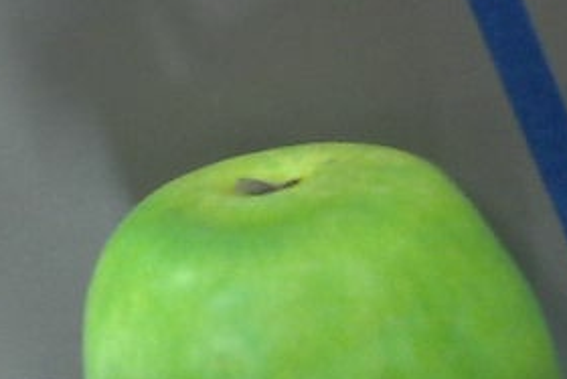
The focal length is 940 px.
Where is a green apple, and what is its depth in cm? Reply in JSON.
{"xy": [322, 373], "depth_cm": 14.0}
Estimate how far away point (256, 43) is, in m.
0.193
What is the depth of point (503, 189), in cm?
19.5
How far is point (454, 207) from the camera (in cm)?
17.4
